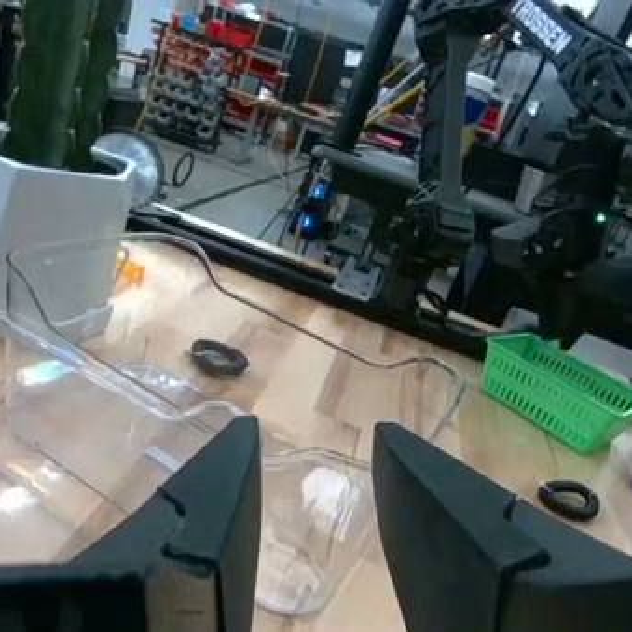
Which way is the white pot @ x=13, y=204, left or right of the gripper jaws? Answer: left
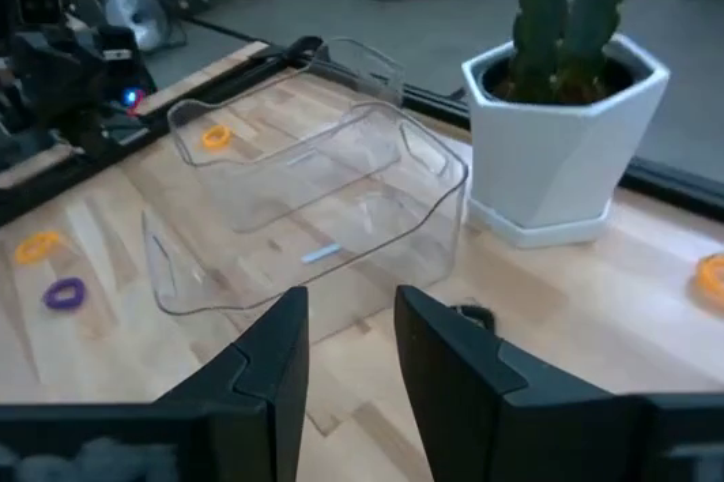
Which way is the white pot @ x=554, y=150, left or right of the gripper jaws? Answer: right
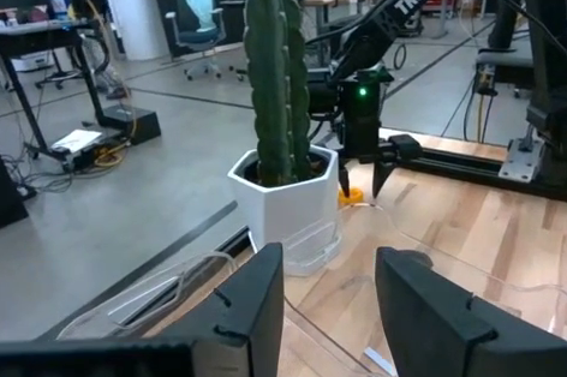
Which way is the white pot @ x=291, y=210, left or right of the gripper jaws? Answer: left
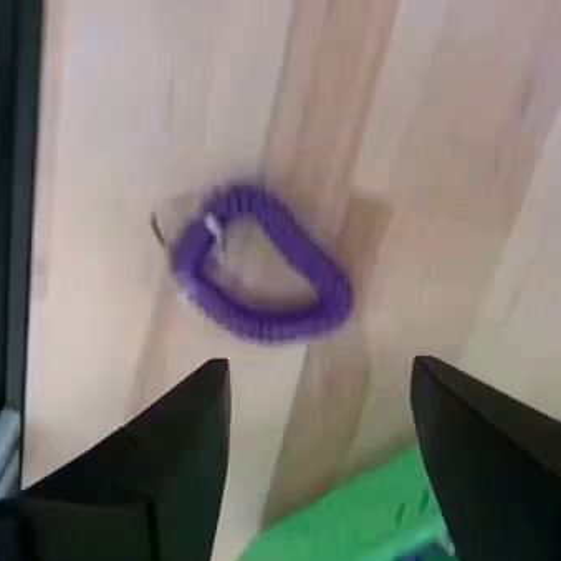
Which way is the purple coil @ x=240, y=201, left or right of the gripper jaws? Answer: left
